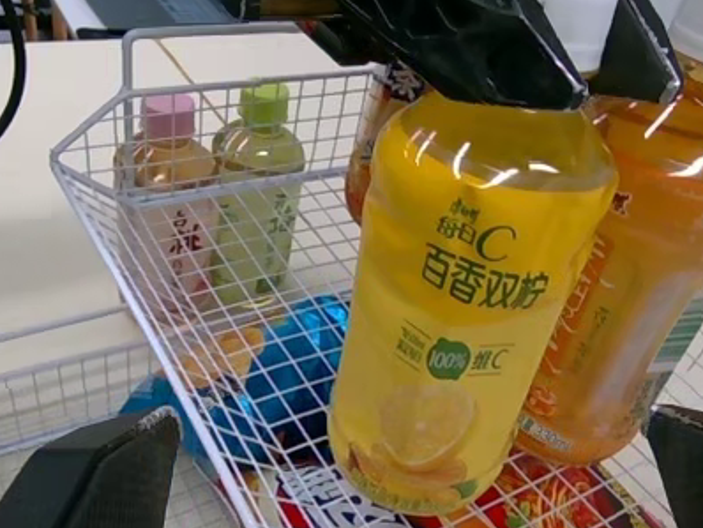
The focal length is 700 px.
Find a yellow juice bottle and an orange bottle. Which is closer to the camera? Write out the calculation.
Yellow juice bottle: pixel (490, 196), depth ≈ 15.1 cm
Orange bottle: pixel (693, 196), depth ≈ 19.2 cm
Comparison: 15.1 < 19.2
Closer to the camera: yellow juice bottle
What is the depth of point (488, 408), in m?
0.206
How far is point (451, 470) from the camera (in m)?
0.224
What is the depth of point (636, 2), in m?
0.150
